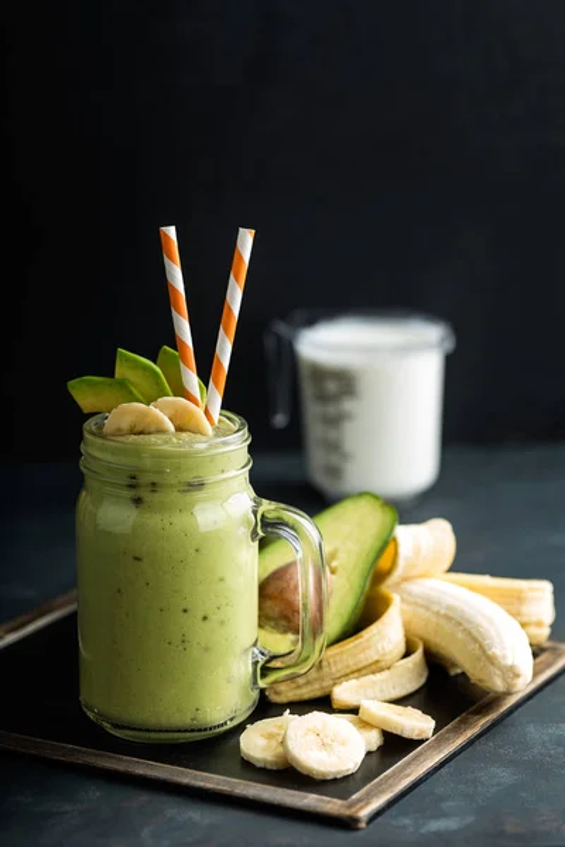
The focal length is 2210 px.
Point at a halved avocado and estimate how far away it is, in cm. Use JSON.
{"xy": [343, 558], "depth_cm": 100.2}
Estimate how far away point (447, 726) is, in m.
0.95
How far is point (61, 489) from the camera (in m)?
1.33
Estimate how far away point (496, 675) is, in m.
0.97
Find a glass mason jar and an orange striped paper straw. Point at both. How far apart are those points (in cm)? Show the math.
Glass mason jar: at (181, 585), depth ≈ 91.1 cm
Orange striped paper straw: at (228, 323), depth ≈ 92.3 cm
Gap in the image plane ≈ 11.0 cm
Depth gap = 92.3 - 91.1 = 1.2 cm
Straight-line distance = √(gap in the image plane² + depth gap²) = √(11.0² + 1.2²) = 11.1 cm
